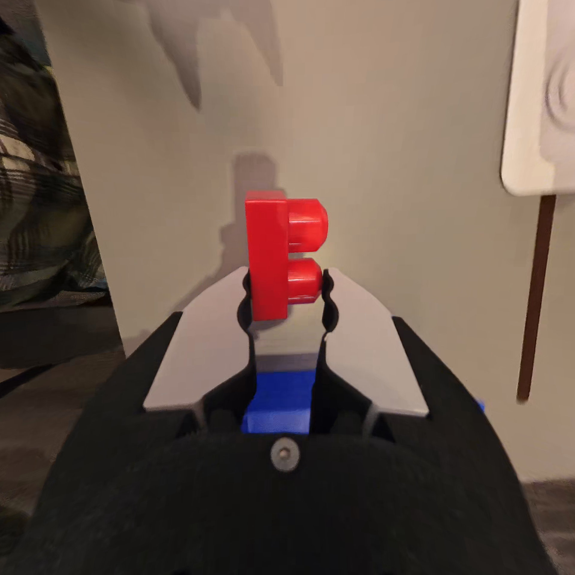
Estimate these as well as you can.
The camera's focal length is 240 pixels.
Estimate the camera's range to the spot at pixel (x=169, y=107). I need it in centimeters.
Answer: 28.2 cm from the camera.
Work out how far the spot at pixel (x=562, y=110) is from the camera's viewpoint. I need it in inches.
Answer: Looks like 11.3 in.
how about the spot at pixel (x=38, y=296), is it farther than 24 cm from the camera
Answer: yes
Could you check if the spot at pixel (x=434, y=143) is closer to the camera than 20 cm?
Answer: no
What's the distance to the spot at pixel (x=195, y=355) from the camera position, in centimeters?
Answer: The camera is 7.5 cm from the spot at pixel (x=195, y=355).
